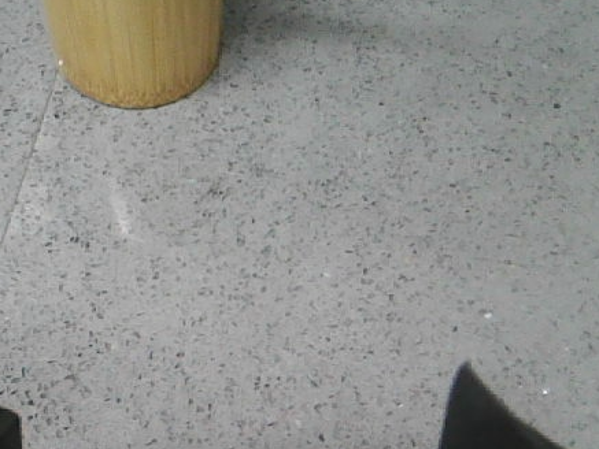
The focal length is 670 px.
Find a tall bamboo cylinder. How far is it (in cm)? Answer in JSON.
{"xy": [132, 14], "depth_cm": 26.4}
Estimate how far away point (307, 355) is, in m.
0.26
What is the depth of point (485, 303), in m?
0.27
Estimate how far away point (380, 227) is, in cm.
28.8
